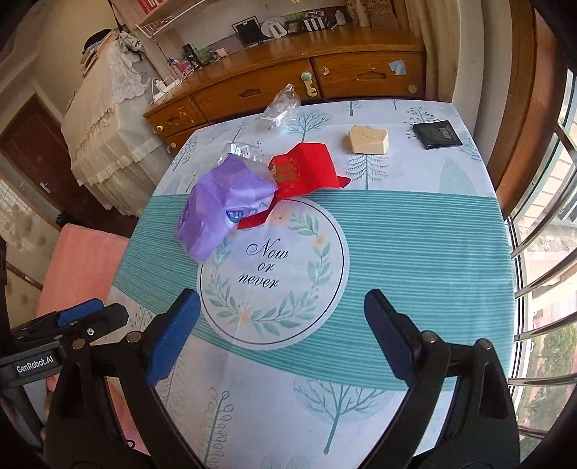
Query: Can you see whether the dresser at pixel (x=274, y=83) or the purple bag at pixel (x=224, y=202) is farther from the camera?
Result: the dresser
Query: Given the spot at (x=266, y=283) and the spot at (x=431, y=309), return the one closer to the camera.
Result: the spot at (x=431, y=309)
Query: What distance separates the spot at (x=284, y=217) from the camera? No need to be exact.
Result: 30 centimetres
Query: what depth is the spot at (x=130, y=90) at
No need to be exact.
Result: 82 centimetres
